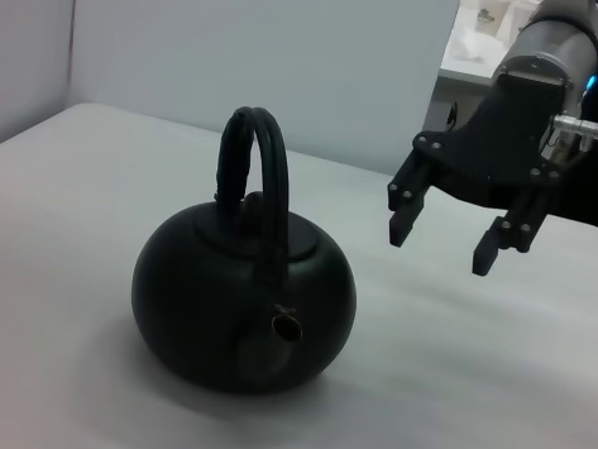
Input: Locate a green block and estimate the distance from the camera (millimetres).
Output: Not visible
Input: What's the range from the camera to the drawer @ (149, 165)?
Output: Not in view
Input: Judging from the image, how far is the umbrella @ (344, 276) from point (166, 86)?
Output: Umbrella not found
